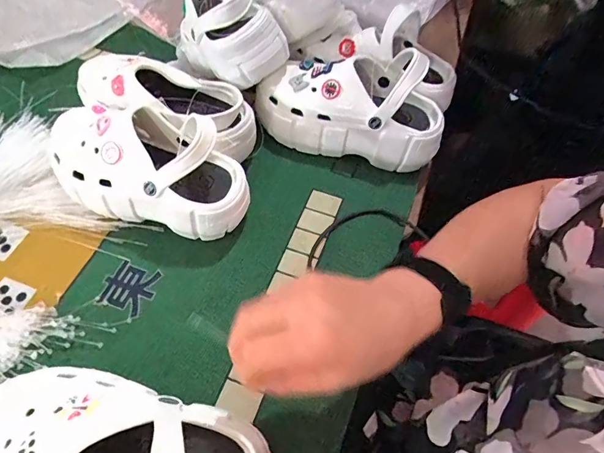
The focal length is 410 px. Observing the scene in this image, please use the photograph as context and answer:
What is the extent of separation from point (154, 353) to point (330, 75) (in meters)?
0.37

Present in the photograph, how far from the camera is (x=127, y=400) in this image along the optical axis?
31.2 cm

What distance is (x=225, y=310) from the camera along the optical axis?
427 mm

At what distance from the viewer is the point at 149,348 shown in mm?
403

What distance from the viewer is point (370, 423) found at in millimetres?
487

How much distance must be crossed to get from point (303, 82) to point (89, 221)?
0.31 meters

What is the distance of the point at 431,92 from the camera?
1.762ft

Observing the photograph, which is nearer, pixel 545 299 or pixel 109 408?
pixel 109 408

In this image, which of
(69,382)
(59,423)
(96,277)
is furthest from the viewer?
(96,277)

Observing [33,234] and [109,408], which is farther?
[33,234]

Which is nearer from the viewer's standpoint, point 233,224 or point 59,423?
point 59,423

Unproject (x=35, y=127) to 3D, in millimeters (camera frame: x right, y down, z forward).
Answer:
(-354, -132, 542)

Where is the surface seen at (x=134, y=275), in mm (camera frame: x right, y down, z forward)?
(-186, 54, 451)

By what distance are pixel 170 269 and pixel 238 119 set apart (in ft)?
0.64

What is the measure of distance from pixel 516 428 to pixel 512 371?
0.166 ft

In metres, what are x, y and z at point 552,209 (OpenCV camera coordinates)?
(0.202, -0.014, 0.328)

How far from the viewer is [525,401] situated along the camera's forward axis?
0.990 ft

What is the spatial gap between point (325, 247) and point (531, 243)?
0.21 metres

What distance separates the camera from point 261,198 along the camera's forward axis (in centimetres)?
50.5

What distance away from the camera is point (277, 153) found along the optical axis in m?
0.56

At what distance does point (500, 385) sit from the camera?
34.4cm

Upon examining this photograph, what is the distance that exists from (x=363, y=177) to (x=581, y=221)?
10.42 inches

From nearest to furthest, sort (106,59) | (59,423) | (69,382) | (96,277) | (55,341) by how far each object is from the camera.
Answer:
(59,423) < (69,382) < (55,341) < (96,277) < (106,59)
